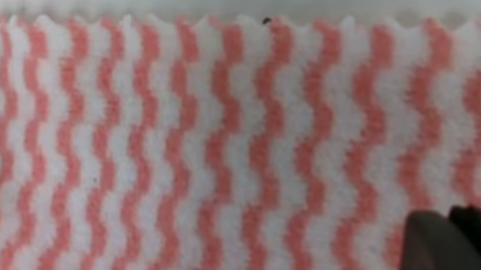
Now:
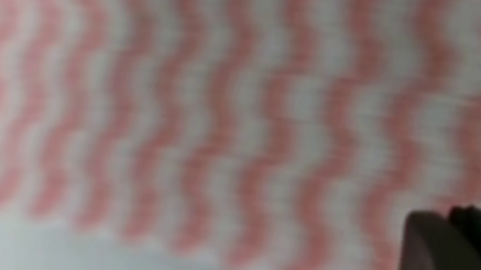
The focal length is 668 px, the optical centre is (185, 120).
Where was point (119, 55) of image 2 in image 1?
[87, 191]
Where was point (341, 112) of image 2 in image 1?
[248, 229]
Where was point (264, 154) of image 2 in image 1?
[196, 263]
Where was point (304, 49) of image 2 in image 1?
[219, 183]
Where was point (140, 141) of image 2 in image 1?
[105, 257]
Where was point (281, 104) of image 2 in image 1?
[206, 224]
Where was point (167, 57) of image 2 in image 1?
[123, 192]
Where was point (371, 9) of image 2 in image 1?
[263, 152]
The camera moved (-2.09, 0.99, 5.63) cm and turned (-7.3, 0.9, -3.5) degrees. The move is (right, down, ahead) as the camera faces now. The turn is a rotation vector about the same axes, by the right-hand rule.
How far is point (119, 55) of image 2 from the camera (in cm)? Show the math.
Match in image 1: (87, 191)
Lens distortion: small
Without the rotation = (87, 191) rotated by (7.3, -0.9, 3.5) degrees = (75, 99)
Shift in x = 75 - 119 = -44 px
Pixels from centre = 75 - 185 = -110 px
Depth = (focal length × move right - pixels from centre × move ahead) / shift = (668 × (-2.09) - (-110) × 5.63) / (-44) = (-1396.12 - (-619.3)) / (-44) = -776.82 / (-44) = 17.7 cm
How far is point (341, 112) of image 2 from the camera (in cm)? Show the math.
Match in image 1: (248, 229)
Lens distortion: small
Without the rotation = (248, 229) rotated by (7.3, -0.9, 3.5) degrees = (233, 146)
Shift in x = 233 - 341 = -108 px
Pixels from centre = 233 - 185 = 48 px
Depth = (focal length × move right - pixels from centre × move ahead) / shift = (668 × (-2.09) - 48 × 5.63) / (-108) = (-1396.12 - 270.24) / (-108) = -1666.36 / (-108) = 15.4 cm
